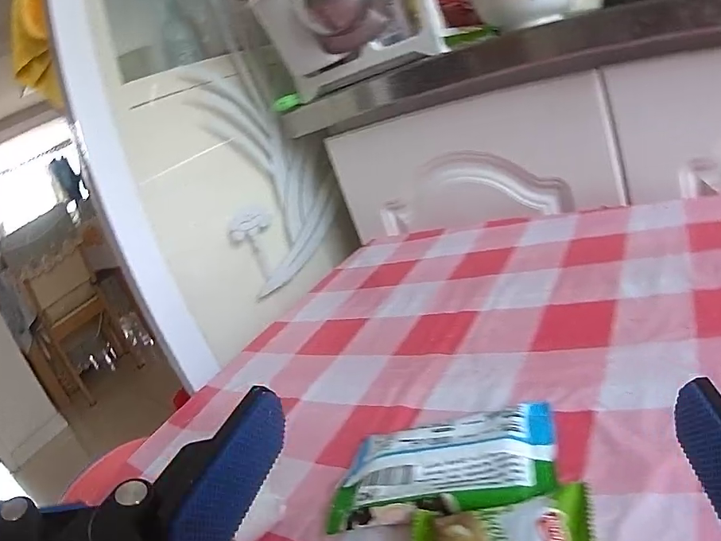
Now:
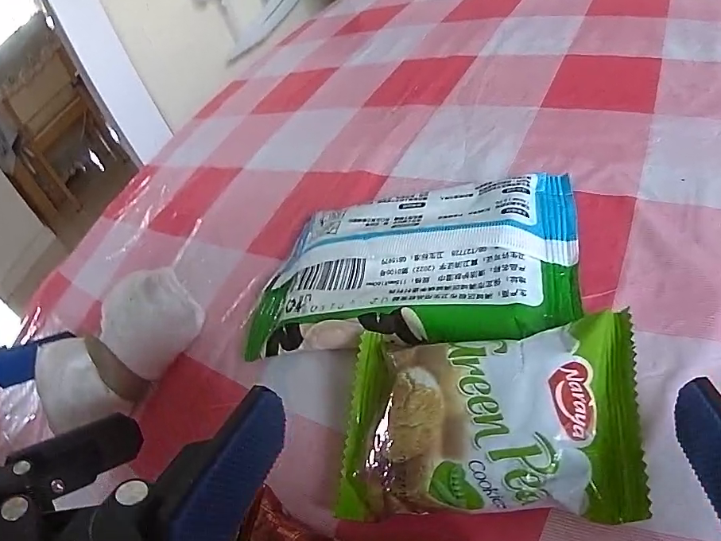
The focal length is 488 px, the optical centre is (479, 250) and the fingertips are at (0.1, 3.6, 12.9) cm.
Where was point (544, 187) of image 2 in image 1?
[532, 412]
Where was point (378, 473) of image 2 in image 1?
out of view
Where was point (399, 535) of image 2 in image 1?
out of view
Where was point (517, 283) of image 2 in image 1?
[516, 473]
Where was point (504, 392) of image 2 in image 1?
[512, 532]
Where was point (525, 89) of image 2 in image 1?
[516, 337]
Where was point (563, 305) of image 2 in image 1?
[546, 483]
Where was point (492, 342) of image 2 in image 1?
[502, 506]
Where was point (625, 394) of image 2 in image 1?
[585, 526]
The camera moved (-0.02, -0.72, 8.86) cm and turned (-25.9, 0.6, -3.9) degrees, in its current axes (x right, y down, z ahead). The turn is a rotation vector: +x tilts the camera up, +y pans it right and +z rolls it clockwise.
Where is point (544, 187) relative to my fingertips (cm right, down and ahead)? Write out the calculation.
Same point in image 1: (532, 412)
Lens distortion: small
Corrected for the turn = (532, 412) rotated by (25.9, -0.6, 3.9) degrees = (521, 188)
Disparity in x = 521 - 544 = -23 px
Pixels from centre = 521 - 479 = 42 px
Depth = (focal length * move right - pixels from centre * move ahead) / disparity = (488 * (-0.02) - 42 * 8.86) / (-23) = (-9.76 - 372.12) / (-23) = -381.88 / (-23) = 16.6 cm
Right of the camera = (x - centre x) * depth / focal length = (544 - 479) * 16.6 / 488 = 2.2 cm
Down from the camera = (y - centre y) * depth / focal length = (187 - 250) * 16.6 / 488 = -2.1 cm
Offset = (right, down, depth) - fingertips = (2.2, -2.1, 16.6) - (0.1, 3.6, 12.9) = (2.1, -5.7, 3.7) cm
Would closing now pinch that exact spot? no
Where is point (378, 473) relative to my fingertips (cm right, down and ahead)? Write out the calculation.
Same point in image 1: out of view, so can't triangulate
Estimated depth ≈ 11.6 cm
Right of the camera ≈ -2.6 cm
Down from the camera ≈ 5.8 cm
Offset = (right, down, depth) - fingertips = (-2.6, 5.8, 11.6) - (0.1, 3.6, 12.9) = (-2.7, 2.2, -1.3) cm
Would closing now pinch that exact spot? maybe
